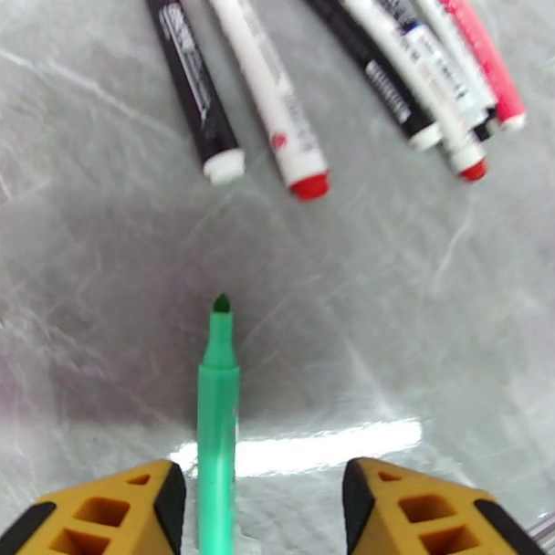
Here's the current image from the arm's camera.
[request] To start with the leftmost of the two items in the image, which should the arm pick up, the white cap near (225, 166) or the red cap near (312, 187)? Return JSON.
[reply] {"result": "the white cap"}
[request] If someone pokes the right side of the white cap near (225, 166) from the camera's perspective, does it slide closer or farther with respect to the red cap near (312, 187)? Return JSON.
[reply] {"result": "farther"}
